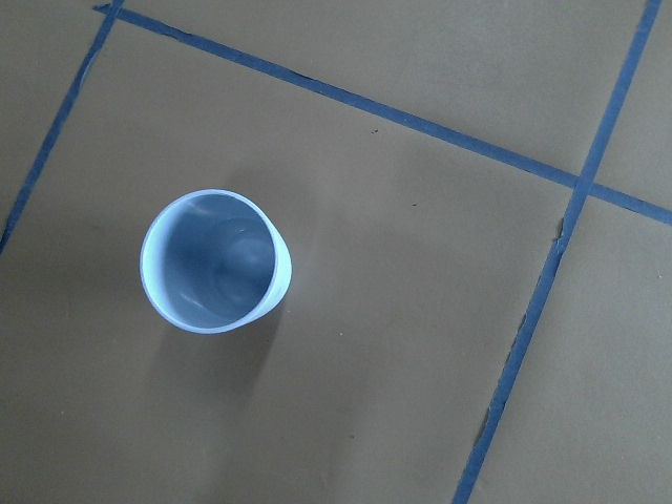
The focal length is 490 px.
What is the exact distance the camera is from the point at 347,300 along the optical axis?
14.22 inches

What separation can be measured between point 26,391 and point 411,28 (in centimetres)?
40.9

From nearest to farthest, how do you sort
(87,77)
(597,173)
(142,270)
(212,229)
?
(142,270)
(212,229)
(597,173)
(87,77)

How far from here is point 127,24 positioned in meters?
0.398

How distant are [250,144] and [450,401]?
245 millimetres

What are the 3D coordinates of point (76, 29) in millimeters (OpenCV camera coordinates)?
(-217, -183, 401)

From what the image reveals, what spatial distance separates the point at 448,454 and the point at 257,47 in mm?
341

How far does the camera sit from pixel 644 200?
1.158ft

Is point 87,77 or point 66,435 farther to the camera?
point 87,77

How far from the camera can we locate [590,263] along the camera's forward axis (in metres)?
0.351

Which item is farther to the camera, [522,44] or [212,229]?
[522,44]

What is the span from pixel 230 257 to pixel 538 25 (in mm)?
294

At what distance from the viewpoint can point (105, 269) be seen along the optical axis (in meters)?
0.377

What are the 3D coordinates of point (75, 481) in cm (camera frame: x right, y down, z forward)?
(-19.6, 17.3, 36.1)

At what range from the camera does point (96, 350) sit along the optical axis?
37.1cm

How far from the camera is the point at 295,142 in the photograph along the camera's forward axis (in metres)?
0.377

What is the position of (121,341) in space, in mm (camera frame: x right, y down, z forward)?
(-165, 70, 371)

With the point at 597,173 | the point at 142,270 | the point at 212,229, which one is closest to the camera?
the point at 142,270

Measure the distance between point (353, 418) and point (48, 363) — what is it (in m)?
0.237

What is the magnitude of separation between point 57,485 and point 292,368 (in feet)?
0.650

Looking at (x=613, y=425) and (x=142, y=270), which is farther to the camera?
(x=613, y=425)

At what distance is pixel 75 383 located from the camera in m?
0.369

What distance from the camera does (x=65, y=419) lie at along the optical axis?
36.7 centimetres
